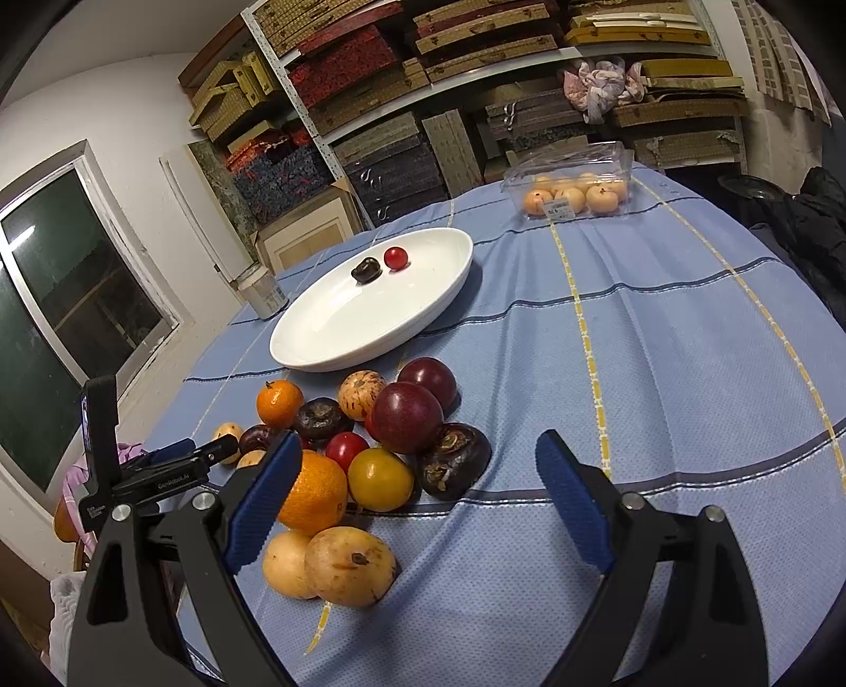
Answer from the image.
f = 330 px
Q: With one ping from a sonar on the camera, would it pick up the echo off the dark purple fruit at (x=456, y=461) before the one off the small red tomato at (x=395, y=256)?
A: yes
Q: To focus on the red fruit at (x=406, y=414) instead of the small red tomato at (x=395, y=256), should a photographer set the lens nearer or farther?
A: nearer
